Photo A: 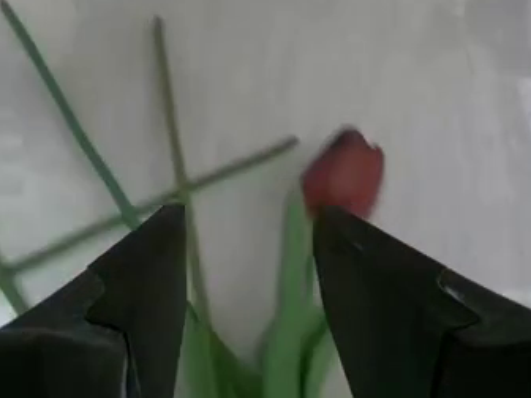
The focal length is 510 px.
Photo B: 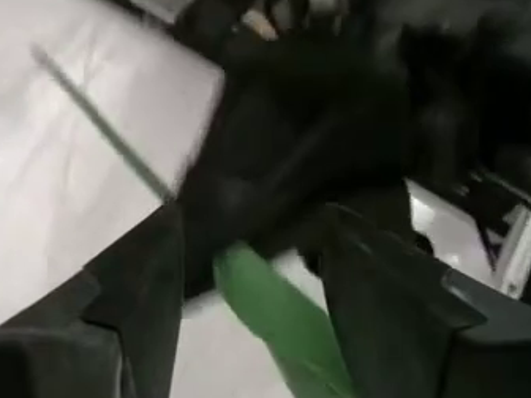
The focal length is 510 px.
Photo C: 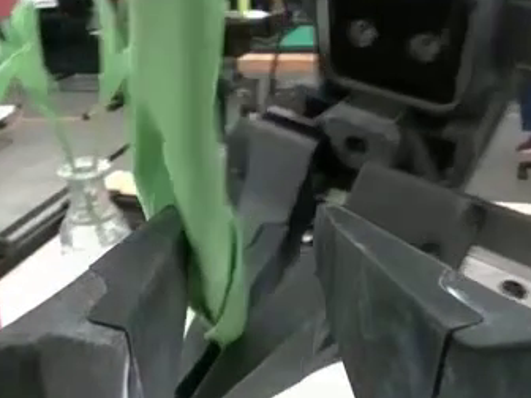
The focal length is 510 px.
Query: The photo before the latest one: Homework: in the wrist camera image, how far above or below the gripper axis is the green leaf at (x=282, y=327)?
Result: 0.018 metres down.
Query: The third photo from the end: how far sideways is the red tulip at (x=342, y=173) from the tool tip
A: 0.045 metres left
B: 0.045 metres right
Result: B
